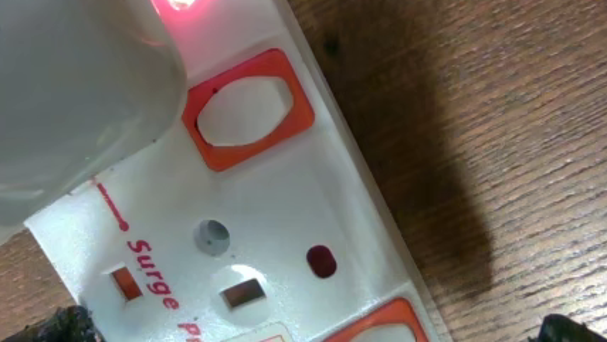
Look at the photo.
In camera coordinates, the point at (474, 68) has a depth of 3.8 inches.
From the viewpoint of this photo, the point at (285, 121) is 3.3 inches away.
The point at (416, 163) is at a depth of 4.1 inches.
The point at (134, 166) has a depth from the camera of 3.4 inches.
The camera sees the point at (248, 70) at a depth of 3.2 inches.
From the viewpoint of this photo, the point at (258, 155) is 3.3 inches away.
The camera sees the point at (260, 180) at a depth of 3.3 inches.
